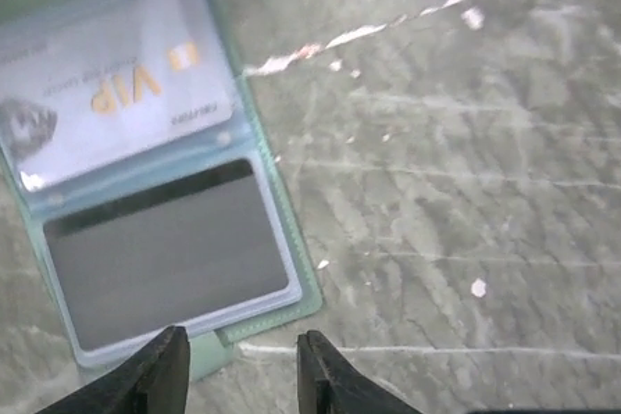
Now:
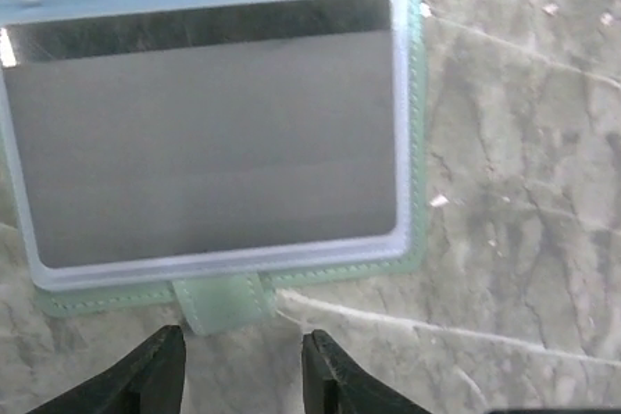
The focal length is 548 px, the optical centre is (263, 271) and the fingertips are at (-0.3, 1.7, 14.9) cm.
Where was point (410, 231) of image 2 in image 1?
[300, 282]
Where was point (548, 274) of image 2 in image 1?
[415, 296]
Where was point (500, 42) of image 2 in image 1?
[327, 164]
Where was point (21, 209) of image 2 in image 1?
[66, 319]
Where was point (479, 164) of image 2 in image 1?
[341, 235]
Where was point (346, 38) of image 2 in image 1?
[232, 184]
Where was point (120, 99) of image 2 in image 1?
[114, 244]
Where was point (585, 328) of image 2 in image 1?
[458, 328]
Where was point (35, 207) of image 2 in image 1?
[73, 316]
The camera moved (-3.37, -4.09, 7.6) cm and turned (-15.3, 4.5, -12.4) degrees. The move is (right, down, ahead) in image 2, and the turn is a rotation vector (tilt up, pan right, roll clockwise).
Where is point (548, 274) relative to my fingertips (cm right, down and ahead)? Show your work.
Match in image 1: (415, 296)
Lens distortion: small
Without the rotation = (415, 296) rotated by (15.3, -4.5, 12.4) degrees = (379, 177)
Disparity in x = 379 - 548 = -169 px
Pixels from centre = 379 - 263 = 116 px
Depth = (focal length × move right - pixels from centre × move ahead) / disparity = (548 × (-3.37) - 116 × 7.6) / (-169) = (-1846.76 - 881.6) / (-169) = -2728.36 / (-169) = 16.1 cm
Right of the camera = (x - centre x) × depth / focal length = (548 - 263) × 16.1 / 548 = 8.4 cm
Down from the camera = (y - centre y) × depth / focal length = (274 - 271) × 16.1 / 548 = 0.1 cm
From the fingertips = (right, down, depth) - fingertips = (8.4, 0.1, 16.1) - (-0.3, 1.7, 14.9) = (8.7, -1.6, 1.2) cm
Between the fingers? no
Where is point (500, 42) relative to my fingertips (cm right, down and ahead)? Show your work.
Match in image 1: (327, 164)
Lens distortion: small
Without the rotation = (327, 164) rotated by (15.3, -4.5, 12.4) degrees = (327, 16)
Disparity in x = 327 - 500 = -173 px
Pixels from centre = 327 - 263 = 64 px
Depth = (focal length × move right - pixels from centre × move ahead) / disparity = (548 × (-3.37) - 64 × 7.6) / (-173) = (-1846.76 - 486.4) / (-173) = -2333.16 / (-173) = 13.5 cm
Right of the camera = (x - centre x) × depth / focal length = (500 - 263) × 13.5 / 548 = 5.8 cm
Down from the camera = (y - centre y) × depth / focal length = (42 - 271) × 13.5 / 548 = -5.6 cm
From the fingertips = (right, down, depth) - fingertips = (5.8, -5.6, 13.5) - (-0.3, 1.7, 14.9) = (6.1, -7.3, -1.4) cm
Between the fingers? no
